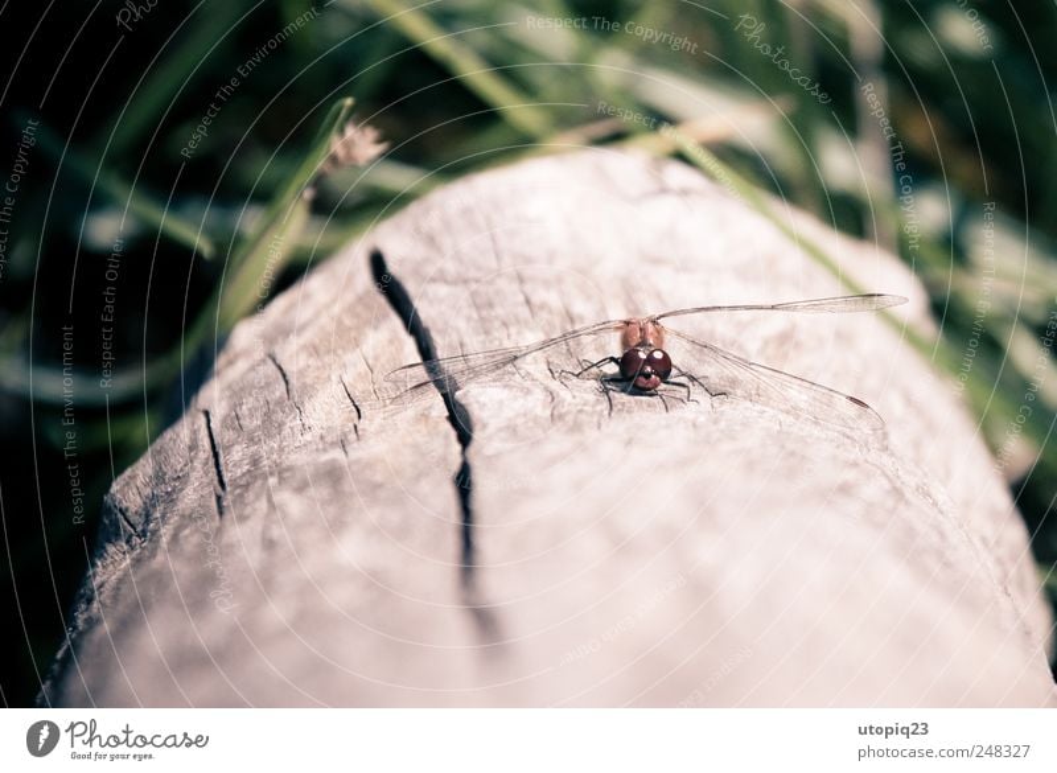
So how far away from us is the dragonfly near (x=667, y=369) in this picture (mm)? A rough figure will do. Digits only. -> 143
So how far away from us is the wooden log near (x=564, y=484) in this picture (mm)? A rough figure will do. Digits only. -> 130
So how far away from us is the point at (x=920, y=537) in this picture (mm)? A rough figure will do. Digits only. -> 133
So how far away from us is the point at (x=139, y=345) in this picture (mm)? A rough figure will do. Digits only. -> 201
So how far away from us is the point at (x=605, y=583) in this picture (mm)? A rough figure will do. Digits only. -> 125
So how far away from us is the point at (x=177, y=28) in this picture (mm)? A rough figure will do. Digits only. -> 198
